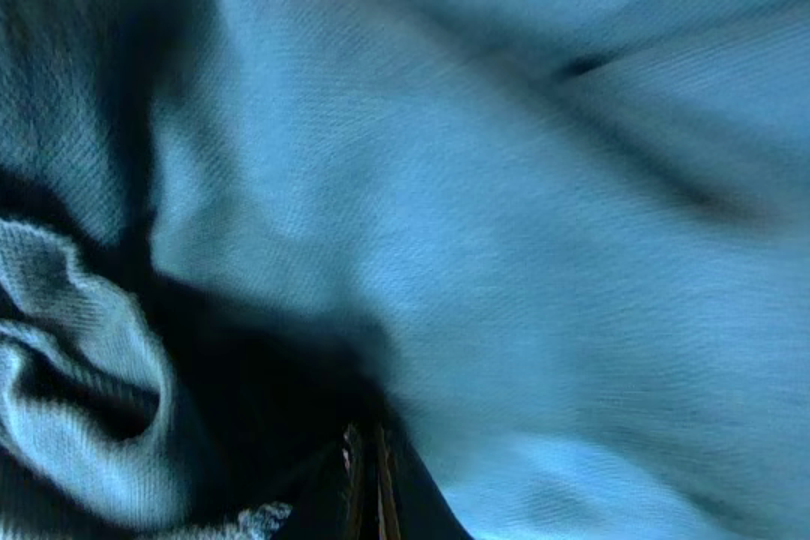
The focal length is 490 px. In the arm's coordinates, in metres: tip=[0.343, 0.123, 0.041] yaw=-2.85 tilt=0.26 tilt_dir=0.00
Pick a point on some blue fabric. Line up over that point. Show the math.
Blue fabric: at (512, 195)
Where the gripper would land: (400, 391)
Error right in the picture ≈ 0.021 m
Error up in the picture ≈ 0.045 m
Picture right, in the arm's axes = (cos(yaw), sin(yaw)) = (cos(-2.85), sin(-2.85)) = (-0.958, -0.287)
Picture up, in the arm's axes = (-sin(yaw), cos(yaw)) = (0.287, -0.958)
Move = error right · picture right + error up · picture up = 0.021 · (-0.958, -0.287) + 0.045 · (0.287, -0.958) = (-0.007, -0.049) m
Target = tip + move = (0.343, 0.123) + (-0.007, -0.049) = (0.336, 0.074) m
Distance to move = √((-0.007)² + (-0.049)²) = 0.049 m
Lined up before moving (within 0.02 m)? 0.049 ≥ 0.02, so no
